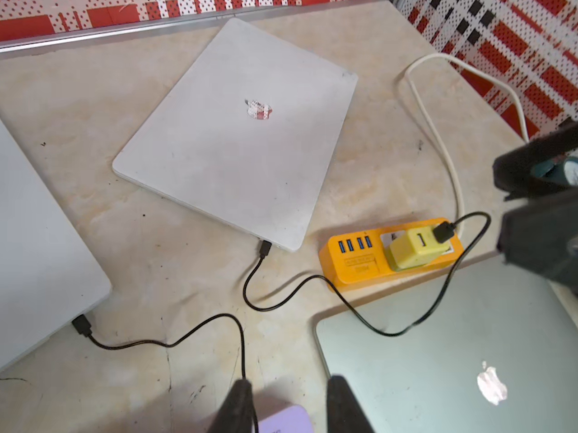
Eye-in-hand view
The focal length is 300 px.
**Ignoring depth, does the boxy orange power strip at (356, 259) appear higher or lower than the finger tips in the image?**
Higher.

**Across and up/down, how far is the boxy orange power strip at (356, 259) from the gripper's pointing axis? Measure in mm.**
Right: 70 mm / down: 83 mm.

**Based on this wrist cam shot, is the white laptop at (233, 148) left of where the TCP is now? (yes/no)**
Yes.

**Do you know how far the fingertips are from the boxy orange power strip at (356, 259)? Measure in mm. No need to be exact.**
224 mm.

